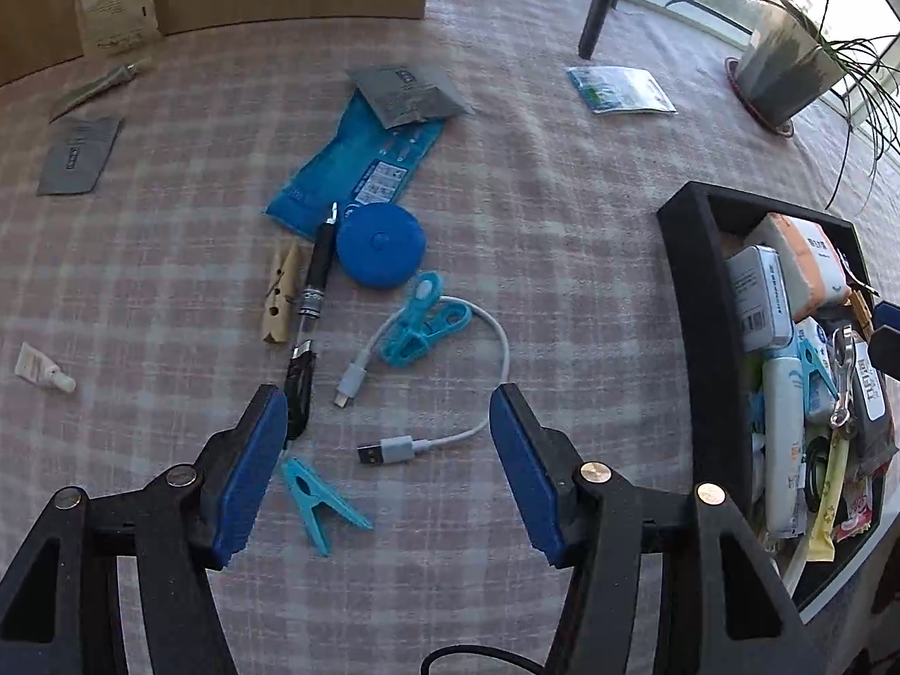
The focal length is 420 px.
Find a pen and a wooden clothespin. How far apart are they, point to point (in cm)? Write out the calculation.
Pen: at (300, 368), depth ≈ 19.4 cm
Wooden clothespin: at (285, 255), depth ≈ 21.6 cm
Difference in the image plane ≈ 5.7 cm
Depth difference = 21.6 - 19.4 = 2.2 cm
Total distance = √(difference in the image plane² + depth difference²) = √(5.7² + 2.2²) = 6.1 cm
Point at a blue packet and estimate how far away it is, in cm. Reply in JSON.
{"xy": [368, 163], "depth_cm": 24.1}
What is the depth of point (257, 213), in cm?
22.9
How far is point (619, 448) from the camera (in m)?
0.194
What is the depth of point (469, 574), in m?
0.170
